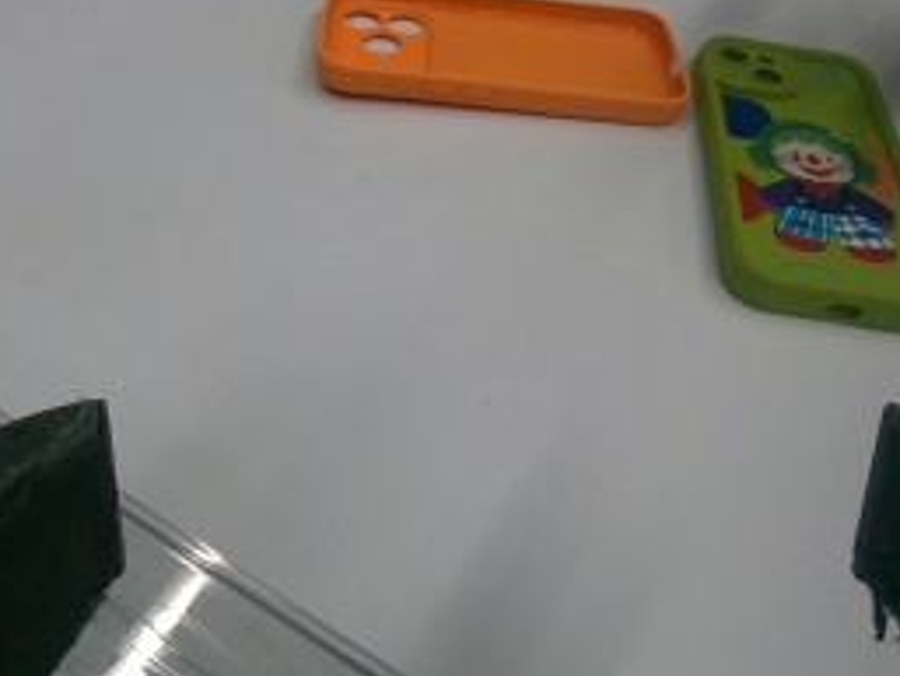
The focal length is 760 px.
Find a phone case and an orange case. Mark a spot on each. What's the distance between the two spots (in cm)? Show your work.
Phone case: at (824, 232), depth: about 26.2 cm
Orange case: at (439, 43), depth: about 33.1 cm
Offset across the image: about 16.3 cm
Depth offset = 33.1 - 26.2 = 6.9 cm
Distance = sqrt(offset across the image^2 + depth offset^2) = sqrt(16.3^2 + 6.9^2) = 17.7 cm
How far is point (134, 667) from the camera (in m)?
0.174
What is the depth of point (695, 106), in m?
0.319
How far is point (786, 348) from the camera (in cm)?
24.6
